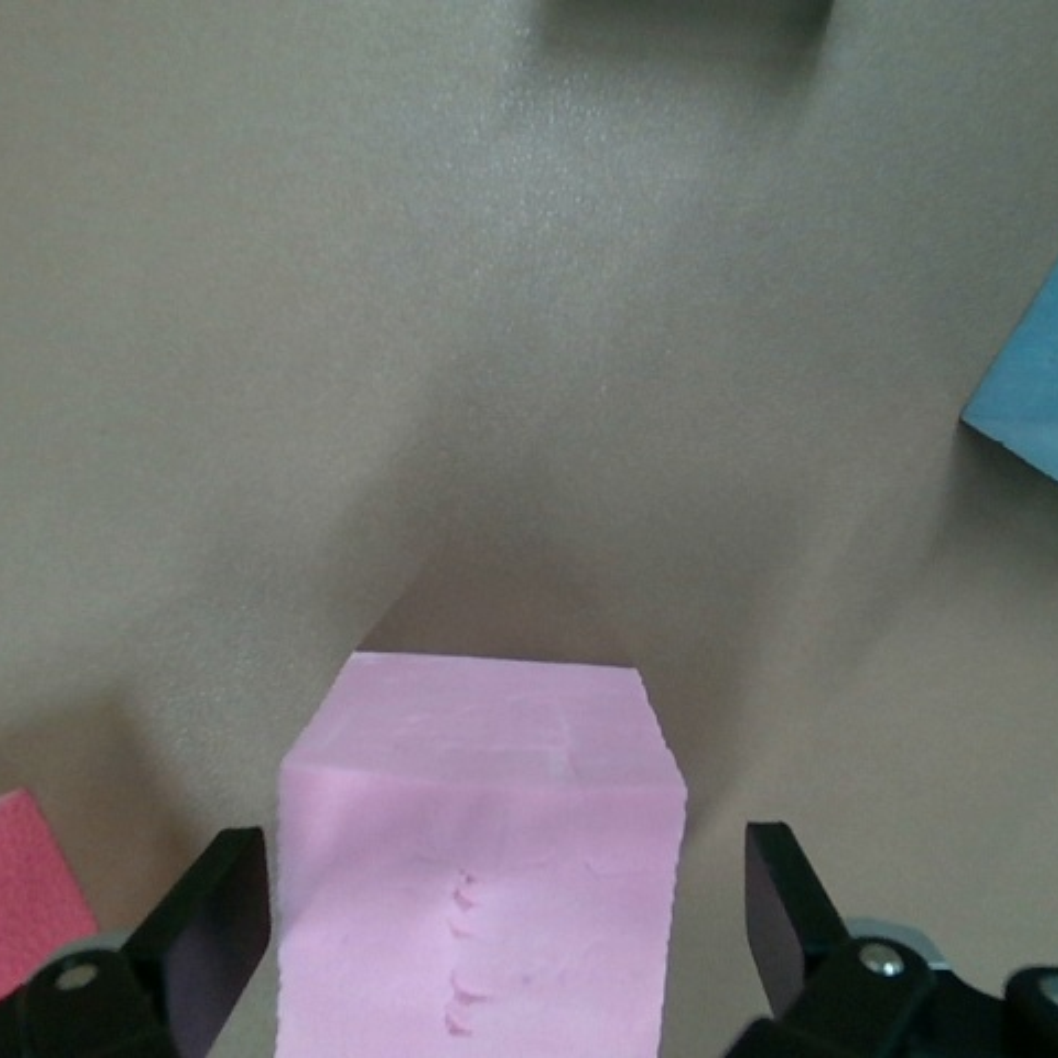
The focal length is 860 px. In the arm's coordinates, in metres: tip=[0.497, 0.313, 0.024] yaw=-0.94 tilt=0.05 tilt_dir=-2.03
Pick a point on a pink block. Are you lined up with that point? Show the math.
Pink block: at (479, 871)
Going straight down, the gripper lands at: (506, 842)
Offset right in the picture ≈ -0.003 m
Offset up in the picture ≈ 0.013 m (measured parallel to the ground, though from here the point appears below the landing spot)
Picture right, in the arm's axes = (cos(yaw), sin(yaw)) = (cos(-0.94), sin(-0.94)) = (0.590, -0.808)
Picture up, in the arm's axes = (-sin(yaw), cos(yaw)) = (0.808, 0.590)
Move = offset right · picture right + offset up · picture up = -0.003 · (0.590, -0.808) + 0.013 · (0.808, 0.590) = (0.009, 0.010) m
New position = tip + move = (0.497, 0.313) + (0.009, 0.010) = (0.506, 0.323) m
Length of the move = √(0.009² + 0.010²) = 0.013 m
Lined up (within 0.02 m)? 0.013 < 0.02, so yes
